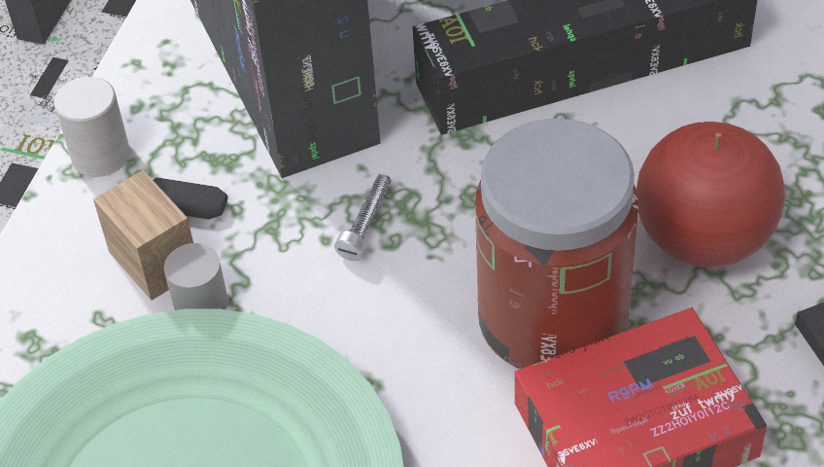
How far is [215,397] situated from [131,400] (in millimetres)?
39

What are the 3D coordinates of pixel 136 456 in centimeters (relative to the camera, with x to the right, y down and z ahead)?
(-12.7, 10.3, 78.0)

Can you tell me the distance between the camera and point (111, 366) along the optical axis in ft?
2.634

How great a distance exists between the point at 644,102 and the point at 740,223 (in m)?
0.137

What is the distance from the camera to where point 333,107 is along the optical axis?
86.4 cm

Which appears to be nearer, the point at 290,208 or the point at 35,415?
the point at 35,415

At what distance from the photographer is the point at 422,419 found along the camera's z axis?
0.790m

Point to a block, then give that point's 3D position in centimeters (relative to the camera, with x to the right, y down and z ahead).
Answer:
[142,230], at (-13.0, -0.2, 81.6)

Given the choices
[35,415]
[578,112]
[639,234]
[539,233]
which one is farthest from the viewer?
[578,112]

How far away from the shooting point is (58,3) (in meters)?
2.301

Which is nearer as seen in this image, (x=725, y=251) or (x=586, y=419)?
(x=586, y=419)

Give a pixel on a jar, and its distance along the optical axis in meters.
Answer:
[554, 239], 0.720 meters

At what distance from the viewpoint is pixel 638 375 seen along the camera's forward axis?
0.767 meters

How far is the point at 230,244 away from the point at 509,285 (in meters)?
0.175

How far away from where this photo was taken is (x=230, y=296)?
0.841 metres

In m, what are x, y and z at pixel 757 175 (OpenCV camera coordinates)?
(0.163, -0.027, 0.796)

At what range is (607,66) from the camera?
905 millimetres

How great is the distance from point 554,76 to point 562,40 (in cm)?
2.4

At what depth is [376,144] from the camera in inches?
35.38
